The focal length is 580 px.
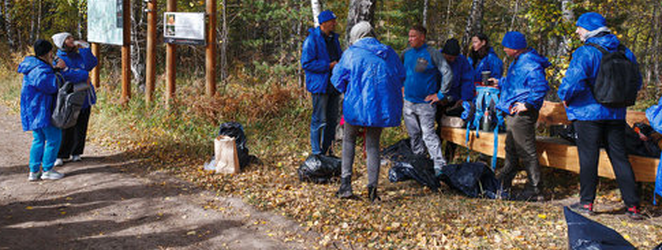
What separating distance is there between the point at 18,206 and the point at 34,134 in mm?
1215

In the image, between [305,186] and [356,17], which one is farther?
[356,17]

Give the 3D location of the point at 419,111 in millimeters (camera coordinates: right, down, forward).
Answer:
(1053, -173, 7331)

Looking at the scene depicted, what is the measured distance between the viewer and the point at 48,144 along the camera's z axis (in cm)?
658

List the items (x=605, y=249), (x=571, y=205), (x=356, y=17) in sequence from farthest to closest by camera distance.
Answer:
1. (x=356, y=17)
2. (x=571, y=205)
3. (x=605, y=249)

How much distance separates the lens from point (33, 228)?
505 cm

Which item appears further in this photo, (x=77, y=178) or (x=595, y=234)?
(x=77, y=178)

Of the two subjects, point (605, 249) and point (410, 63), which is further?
point (410, 63)

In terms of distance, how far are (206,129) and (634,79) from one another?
5.58 m

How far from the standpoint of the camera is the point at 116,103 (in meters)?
10.5

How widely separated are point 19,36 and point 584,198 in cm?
2160

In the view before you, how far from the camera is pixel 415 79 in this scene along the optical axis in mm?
7344

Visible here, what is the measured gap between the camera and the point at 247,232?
5243 mm

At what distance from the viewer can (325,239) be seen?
5060 millimetres

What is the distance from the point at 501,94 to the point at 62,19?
65.0 ft

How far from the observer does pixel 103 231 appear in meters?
5.09

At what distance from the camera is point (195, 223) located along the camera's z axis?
5.42 metres

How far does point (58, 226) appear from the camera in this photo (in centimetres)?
517

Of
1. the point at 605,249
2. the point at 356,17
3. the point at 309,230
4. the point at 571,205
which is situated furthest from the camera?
the point at 356,17

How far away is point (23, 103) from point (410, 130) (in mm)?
4746

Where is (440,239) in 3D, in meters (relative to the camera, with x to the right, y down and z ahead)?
(0.90, 0.97, 5.11)

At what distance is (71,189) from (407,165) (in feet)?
12.6

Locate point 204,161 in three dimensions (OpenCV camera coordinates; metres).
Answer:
(-1.72, 0.49, 7.61)
